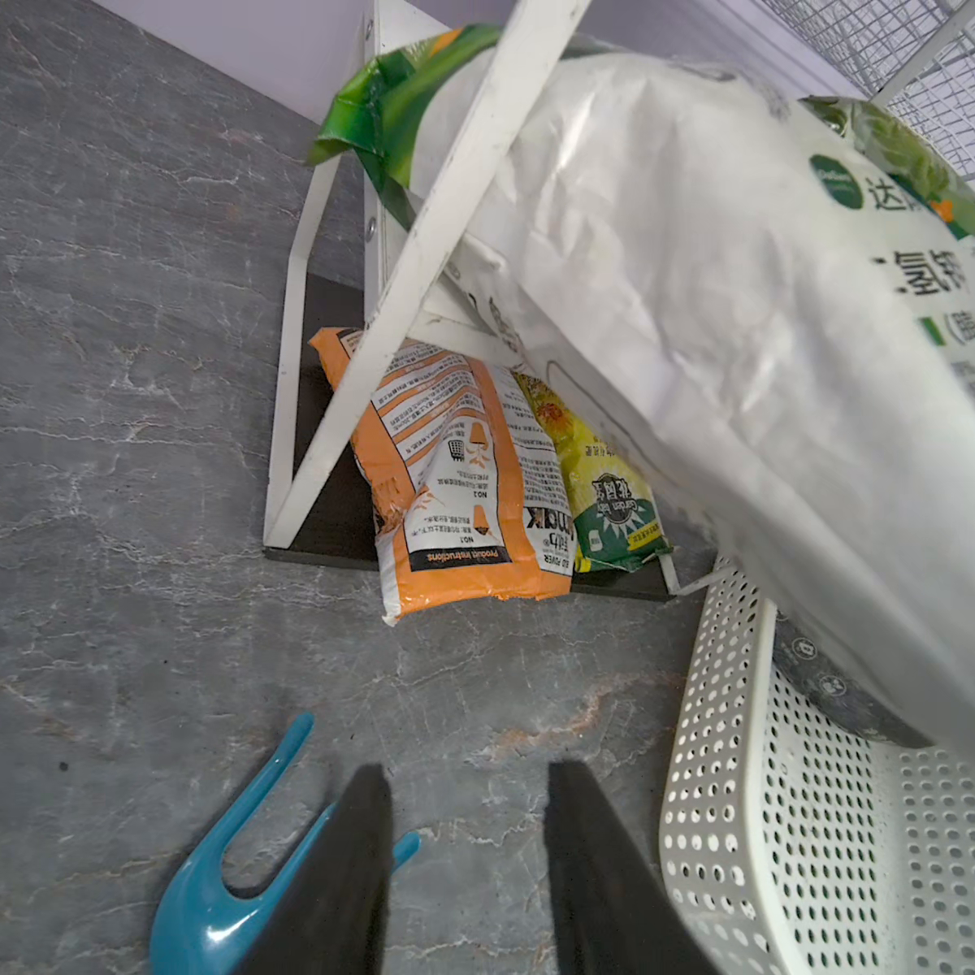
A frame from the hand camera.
How far is the white perforated plastic basket near 849,855 from where the fingertips are? No need to be exact.
433 millimeters
What's the distance from my viewpoint to the orange bag near 453,452? No need to be exact.
272 millimeters
Hey, is the hand aimed at the orange bag near 453,452 to within about 50 millimeters? Answer yes or no.
yes
